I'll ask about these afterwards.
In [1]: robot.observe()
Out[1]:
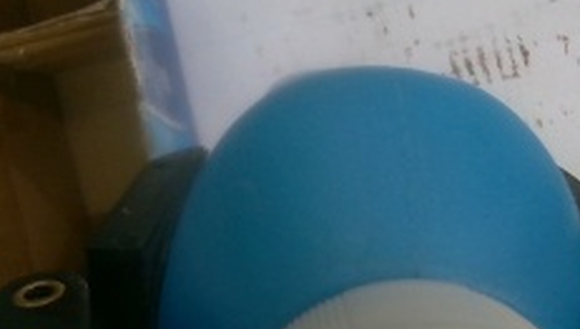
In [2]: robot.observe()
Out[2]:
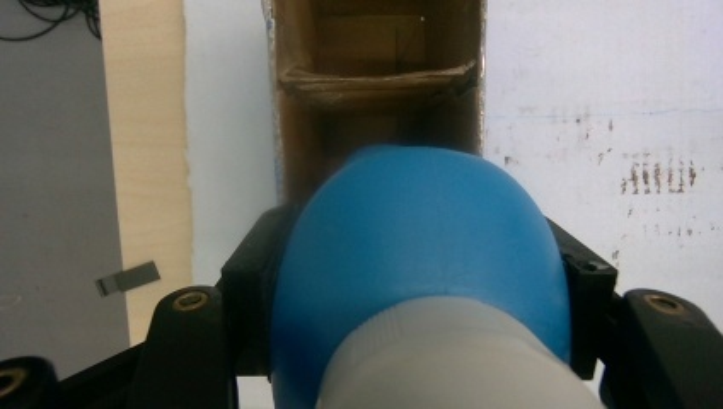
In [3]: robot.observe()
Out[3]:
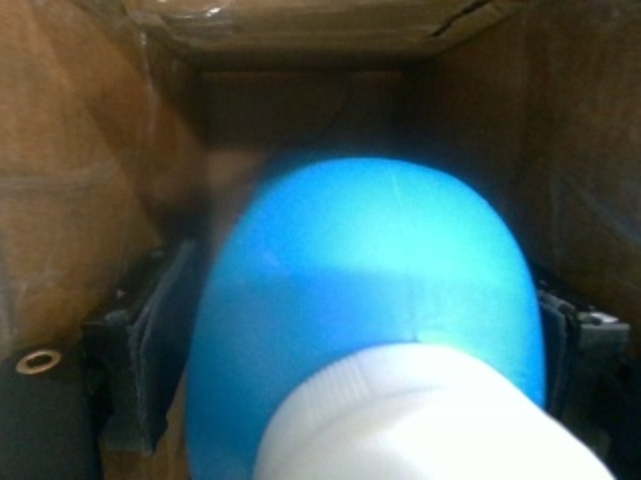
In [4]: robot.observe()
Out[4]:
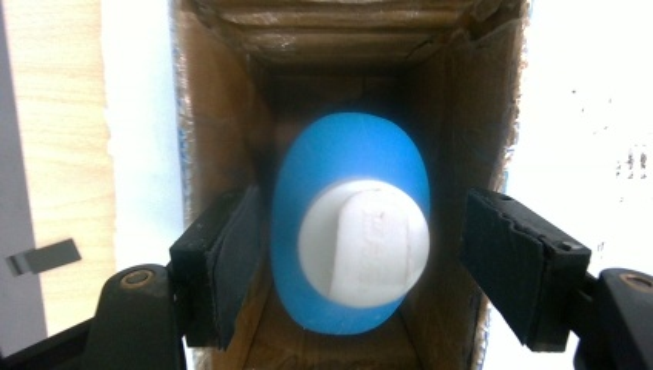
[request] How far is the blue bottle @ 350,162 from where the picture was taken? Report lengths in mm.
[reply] Around 99 mm
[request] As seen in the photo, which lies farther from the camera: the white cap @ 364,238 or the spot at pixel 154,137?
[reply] The spot at pixel 154,137
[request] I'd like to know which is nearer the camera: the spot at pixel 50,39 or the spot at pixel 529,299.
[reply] The spot at pixel 529,299
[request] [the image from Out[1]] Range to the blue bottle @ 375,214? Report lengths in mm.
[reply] Around 70 mm
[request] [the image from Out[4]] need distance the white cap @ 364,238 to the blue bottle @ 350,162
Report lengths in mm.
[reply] Around 31 mm
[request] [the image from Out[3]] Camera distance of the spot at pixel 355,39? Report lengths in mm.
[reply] Around 130 mm
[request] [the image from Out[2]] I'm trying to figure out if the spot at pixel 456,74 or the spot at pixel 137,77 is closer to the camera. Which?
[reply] The spot at pixel 456,74
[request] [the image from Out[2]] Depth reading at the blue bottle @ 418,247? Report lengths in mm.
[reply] Around 69 mm
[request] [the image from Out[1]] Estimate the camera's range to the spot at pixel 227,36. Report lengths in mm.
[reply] Around 403 mm
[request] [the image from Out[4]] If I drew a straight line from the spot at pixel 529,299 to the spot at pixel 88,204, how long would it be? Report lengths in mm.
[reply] Around 330 mm
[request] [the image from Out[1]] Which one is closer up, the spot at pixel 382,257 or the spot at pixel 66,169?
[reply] The spot at pixel 382,257
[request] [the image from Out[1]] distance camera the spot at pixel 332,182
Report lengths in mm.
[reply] Around 73 mm
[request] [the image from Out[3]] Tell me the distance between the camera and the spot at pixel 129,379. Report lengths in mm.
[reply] Around 71 mm
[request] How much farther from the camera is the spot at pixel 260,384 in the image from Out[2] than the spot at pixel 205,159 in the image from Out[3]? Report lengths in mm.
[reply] 186 mm
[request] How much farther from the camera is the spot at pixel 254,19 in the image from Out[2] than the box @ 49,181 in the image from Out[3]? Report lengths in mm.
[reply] 276 mm
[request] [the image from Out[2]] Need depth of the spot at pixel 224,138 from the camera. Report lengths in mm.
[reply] Around 354 mm
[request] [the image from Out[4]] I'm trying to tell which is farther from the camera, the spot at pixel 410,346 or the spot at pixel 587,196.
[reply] The spot at pixel 587,196
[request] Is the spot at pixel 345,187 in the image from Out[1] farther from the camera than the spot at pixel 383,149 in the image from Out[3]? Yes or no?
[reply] No
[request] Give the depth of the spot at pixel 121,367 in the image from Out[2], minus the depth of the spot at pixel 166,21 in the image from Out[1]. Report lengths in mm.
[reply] -308 mm
